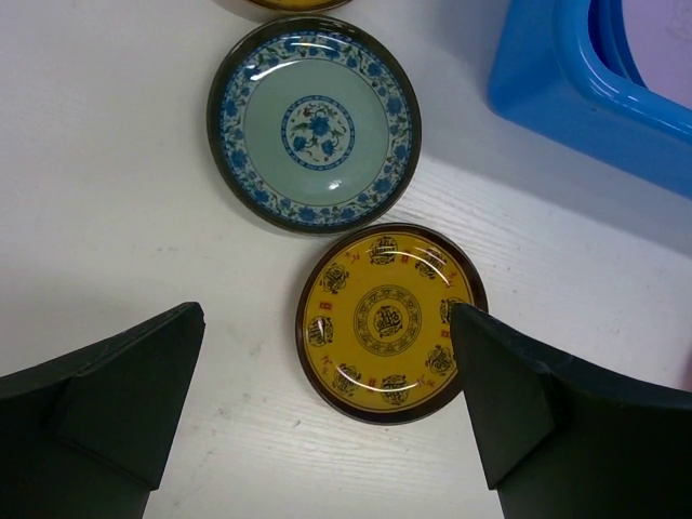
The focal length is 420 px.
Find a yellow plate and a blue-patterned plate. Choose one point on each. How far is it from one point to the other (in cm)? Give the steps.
Yellow plate: pixel (378, 297), depth ≈ 32.0 cm
Blue-patterned plate: pixel (314, 116), depth ≈ 30.2 cm
Offset in the image plane ≈ 13.9 cm
Depth offset = 32.0 − 30.2 = 1.8 cm
Straight-line distance = √(offset in the image plane² + depth offset²) = √(13.9² + 1.8²) = 14.0 cm
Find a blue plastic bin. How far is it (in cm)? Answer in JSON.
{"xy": [551, 85], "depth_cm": 25.1}
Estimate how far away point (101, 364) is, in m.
0.088
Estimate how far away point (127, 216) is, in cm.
27.8
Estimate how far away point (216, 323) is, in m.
0.296
